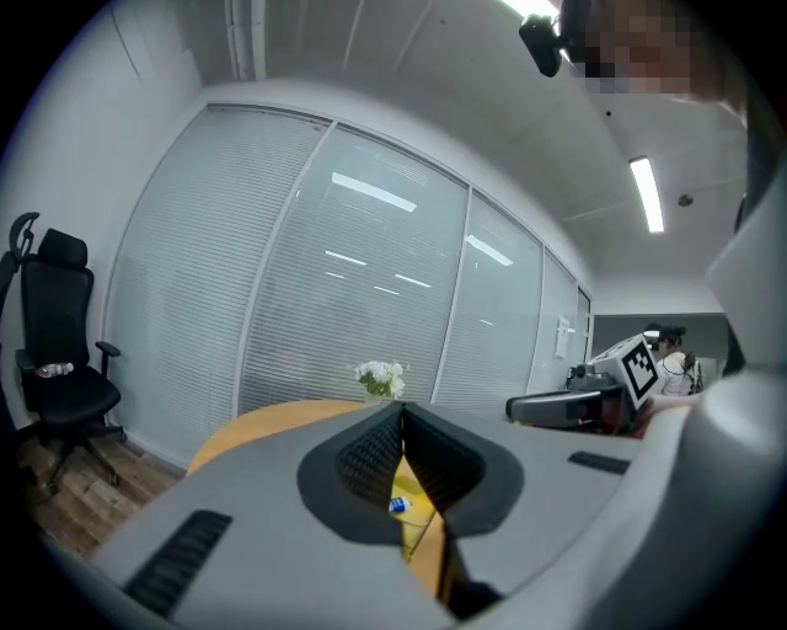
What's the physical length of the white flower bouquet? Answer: Roughly 14.6 centimeters.
